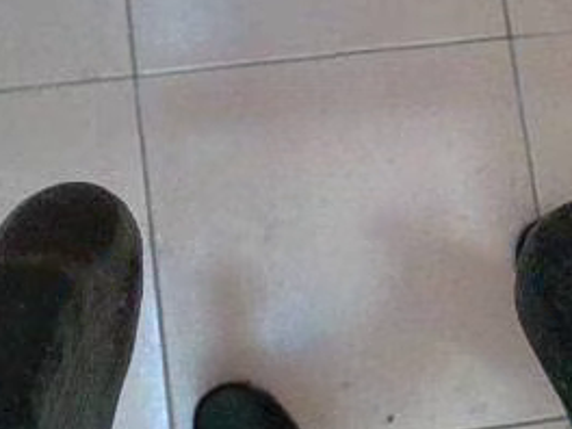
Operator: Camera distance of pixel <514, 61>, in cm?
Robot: 67.1
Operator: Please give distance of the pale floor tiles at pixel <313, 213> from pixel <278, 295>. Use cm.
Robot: 6.6
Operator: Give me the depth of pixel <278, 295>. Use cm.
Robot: 65.2
